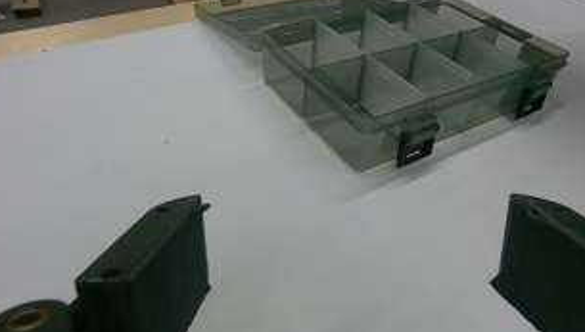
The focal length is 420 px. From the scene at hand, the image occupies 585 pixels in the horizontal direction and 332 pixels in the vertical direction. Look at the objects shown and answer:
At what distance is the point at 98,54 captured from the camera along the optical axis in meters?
0.354

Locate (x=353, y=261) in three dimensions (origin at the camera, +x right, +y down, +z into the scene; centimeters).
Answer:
(3.1, 4.9, 20.6)

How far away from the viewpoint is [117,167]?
0.830 feet

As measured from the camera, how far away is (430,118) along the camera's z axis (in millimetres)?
245

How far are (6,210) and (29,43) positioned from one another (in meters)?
0.247

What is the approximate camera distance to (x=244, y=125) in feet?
0.949

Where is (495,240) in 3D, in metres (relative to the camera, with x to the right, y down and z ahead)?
(0.112, 0.041, 0.219)

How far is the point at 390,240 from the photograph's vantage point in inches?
8.54

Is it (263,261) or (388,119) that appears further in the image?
(388,119)

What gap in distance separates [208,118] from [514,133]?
22.1 cm

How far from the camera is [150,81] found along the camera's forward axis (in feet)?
1.068

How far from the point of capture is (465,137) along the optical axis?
11.36 inches

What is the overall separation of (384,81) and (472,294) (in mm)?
144

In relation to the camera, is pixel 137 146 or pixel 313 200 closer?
pixel 313 200

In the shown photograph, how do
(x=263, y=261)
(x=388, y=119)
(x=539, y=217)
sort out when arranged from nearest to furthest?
(x=539, y=217) → (x=263, y=261) → (x=388, y=119)

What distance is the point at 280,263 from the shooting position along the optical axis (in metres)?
0.205

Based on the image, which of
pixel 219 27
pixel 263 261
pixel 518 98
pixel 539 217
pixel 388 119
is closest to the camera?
pixel 539 217

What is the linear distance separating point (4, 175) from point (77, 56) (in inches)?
5.56

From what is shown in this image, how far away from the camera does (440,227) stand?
22.6 centimetres

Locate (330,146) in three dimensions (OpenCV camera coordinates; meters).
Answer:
(0.026, -0.012, 0.274)

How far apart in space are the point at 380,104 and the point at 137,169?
16.0cm

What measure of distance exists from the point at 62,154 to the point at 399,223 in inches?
8.09

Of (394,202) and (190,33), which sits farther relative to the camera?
(190,33)
